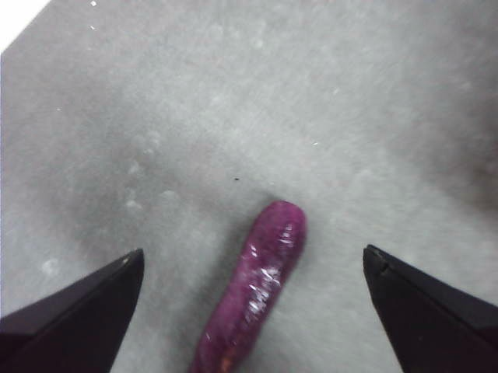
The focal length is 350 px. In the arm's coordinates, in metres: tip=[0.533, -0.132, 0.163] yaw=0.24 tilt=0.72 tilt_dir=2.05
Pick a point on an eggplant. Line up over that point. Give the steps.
Eggplant: at (257, 295)
Spot straight below the gripper: (294, 283)
Gap right in the picture ≈ -0.022 m
Gap up in the picture ≈ -0.009 m
Picture right, in the arm's axes = (cos(yaw), sin(yaw)) = (cos(0.24), sin(0.24)) = (0.971, 0.238)
Picture up, in the arm's axes = (-sin(yaw), cos(yaw)) = (-0.238, 0.971)
Move = gap right × picture right + gap up × picture up = -0.022 × (0.971, 0.238) + (-0.009) × (-0.238, 0.971) = (-0.019, -0.014) m
New position = tip + move = (0.533, -0.132) + (-0.019, -0.014) = (0.514, -0.146) m
Length of the move = √((-0.019)² + (-0.014)²) = 0.024 m
Lined up already (within 0.02 m)? 0.024 ≥ 0.02, so no
